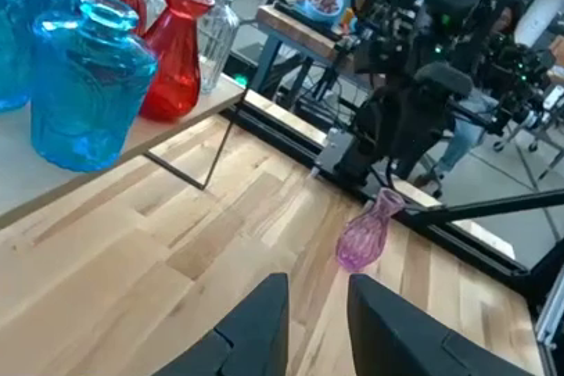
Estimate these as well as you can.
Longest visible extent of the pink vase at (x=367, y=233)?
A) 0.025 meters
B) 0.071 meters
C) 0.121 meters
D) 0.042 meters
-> C
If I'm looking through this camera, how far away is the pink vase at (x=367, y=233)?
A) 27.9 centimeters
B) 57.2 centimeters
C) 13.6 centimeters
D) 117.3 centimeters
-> B
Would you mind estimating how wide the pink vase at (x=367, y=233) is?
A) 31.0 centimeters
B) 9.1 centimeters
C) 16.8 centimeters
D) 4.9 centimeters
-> D
